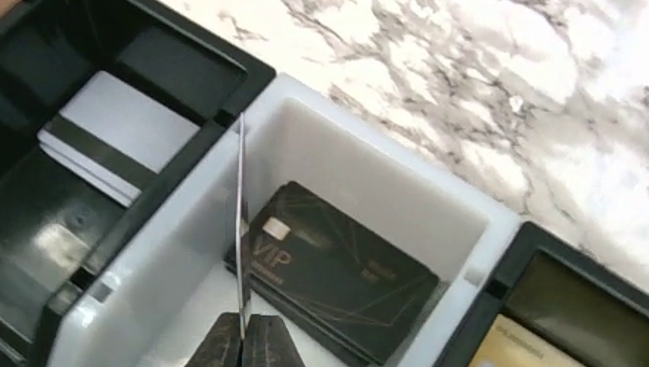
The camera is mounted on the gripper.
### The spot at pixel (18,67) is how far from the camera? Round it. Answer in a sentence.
The estimated depth of the spot at pixel (18,67) from the camera is 30 cm.

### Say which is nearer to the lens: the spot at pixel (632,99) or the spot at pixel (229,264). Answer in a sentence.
Depth-wise, of the spot at pixel (632,99) and the spot at pixel (229,264), the nearer is the spot at pixel (229,264).

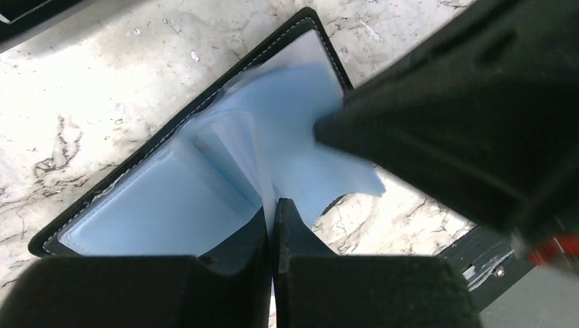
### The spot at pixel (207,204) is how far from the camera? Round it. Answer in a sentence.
The estimated depth of the spot at pixel (207,204) from the camera is 14 cm.

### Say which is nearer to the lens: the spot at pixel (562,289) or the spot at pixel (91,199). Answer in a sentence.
Depth-wise, of the spot at pixel (562,289) and the spot at pixel (91,199), the nearer is the spot at pixel (91,199).

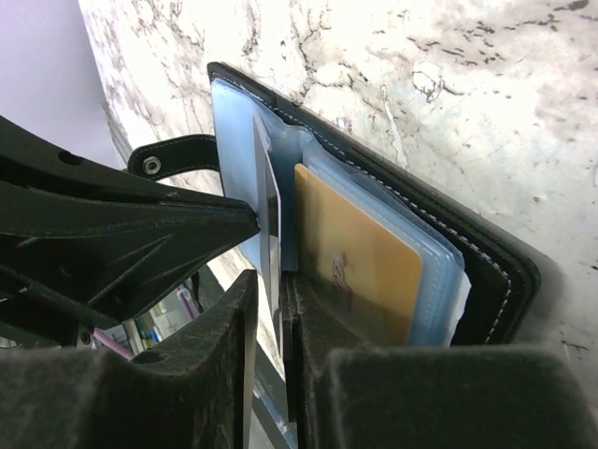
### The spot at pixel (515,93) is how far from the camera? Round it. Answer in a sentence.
The estimated depth of the spot at pixel (515,93) from the camera is 7 cm.

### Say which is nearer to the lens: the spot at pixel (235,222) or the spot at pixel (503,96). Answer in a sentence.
Depth-wise, of the spot at pixel (235,222) and the spot at pixel (503,96), the nearer is the spot at pixel (503,96).

